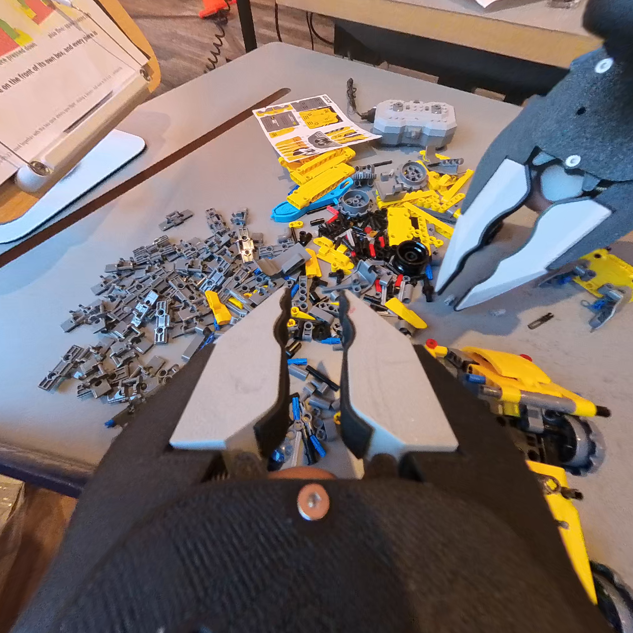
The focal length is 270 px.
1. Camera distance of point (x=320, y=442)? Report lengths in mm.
~192mm
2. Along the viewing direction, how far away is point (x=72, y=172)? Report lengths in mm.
~348mm
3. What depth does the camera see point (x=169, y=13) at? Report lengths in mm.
~2646mm
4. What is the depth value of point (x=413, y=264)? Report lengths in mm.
~244mm
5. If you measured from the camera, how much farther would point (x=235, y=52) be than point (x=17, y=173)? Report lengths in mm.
~1948mm
